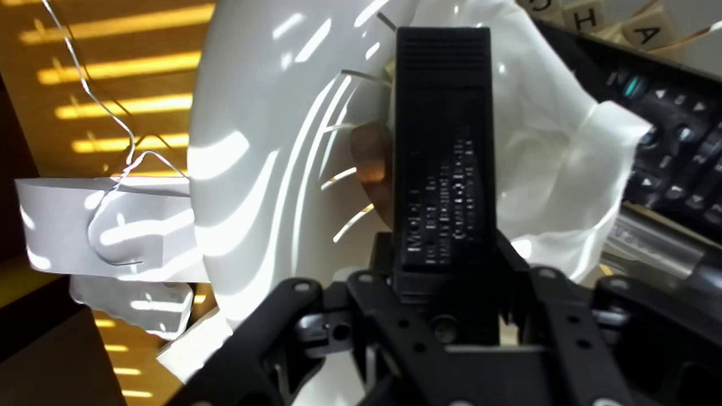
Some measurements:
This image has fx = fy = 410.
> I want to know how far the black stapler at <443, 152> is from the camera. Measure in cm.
15.1 centimeters
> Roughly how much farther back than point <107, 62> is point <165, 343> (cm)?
7.5 centimeters
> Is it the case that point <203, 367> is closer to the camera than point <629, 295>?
yes
